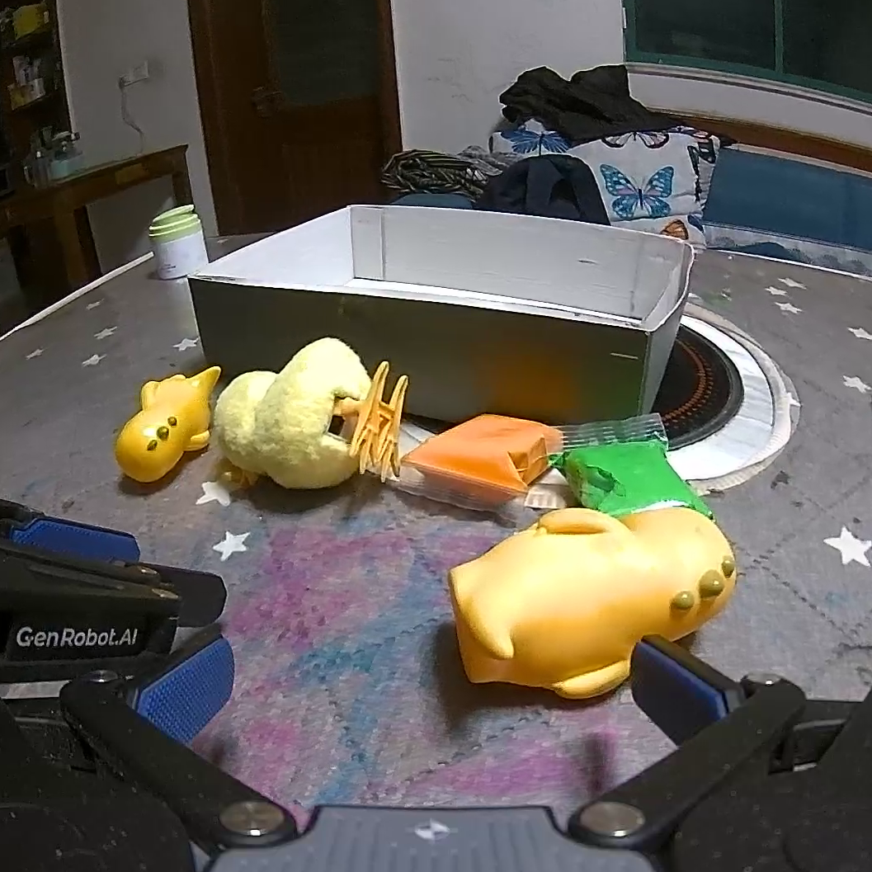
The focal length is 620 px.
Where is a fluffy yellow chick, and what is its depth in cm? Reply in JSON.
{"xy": [277, 424], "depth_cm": 24.5}
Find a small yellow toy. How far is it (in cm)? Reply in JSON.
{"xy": [553, 610], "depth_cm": 16.4}
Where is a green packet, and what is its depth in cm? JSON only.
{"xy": [617, 480], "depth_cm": 23.3}
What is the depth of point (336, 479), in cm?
26.4
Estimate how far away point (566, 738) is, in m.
0.172
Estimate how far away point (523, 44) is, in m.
1.630
